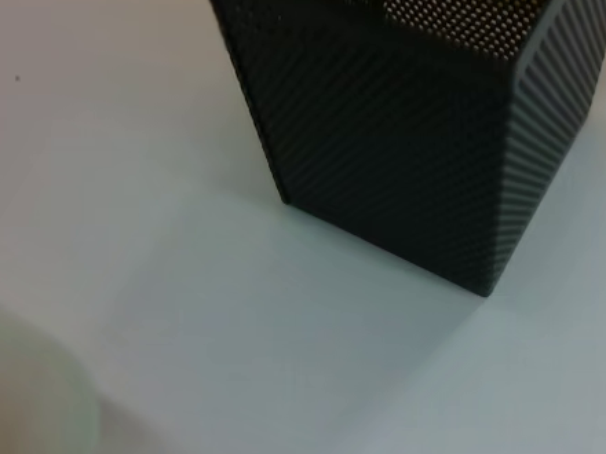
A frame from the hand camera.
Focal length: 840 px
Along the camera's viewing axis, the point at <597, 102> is 26.8 cm out.
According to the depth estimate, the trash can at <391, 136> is 19.1 cm from the camera.
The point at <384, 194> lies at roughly 22.0 cm from the camera.
